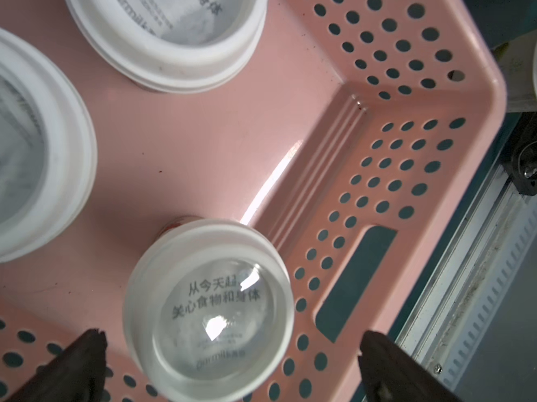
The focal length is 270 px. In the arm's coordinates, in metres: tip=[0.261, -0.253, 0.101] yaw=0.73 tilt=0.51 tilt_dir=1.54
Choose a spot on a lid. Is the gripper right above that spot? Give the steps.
Lid: at (207, 315)
Spot straight below the gripper: (219, 320)
Offset right in the image ≈ -0.005 m
Offset up in the image ≈ 0.003 m
Image right, in the arm's axes = (cos(yaw), sin(yaw)) = (cos(0.73), sin(0.73)) = (0.745, 0.667)
Image up, in the arm's axes = (-sin(yaw), cos(yaw)) = (-0.667, 0.745)
Move = offset right · image right + offset up · image up = -0.005 · (0.745, 0.667) + 0.003 · (-0.667, 0.745) = (-0.006, -0.001) m
New position = tip + move = (0.261, -0.253) + (-0.006, -0.001) = (0.255, -0.254) m
Distance to move = √((-0.006)² + (-0.001)²) = 0.006 m
Lined up (within 0.02 m)? 0.006 < 0.02, so yes
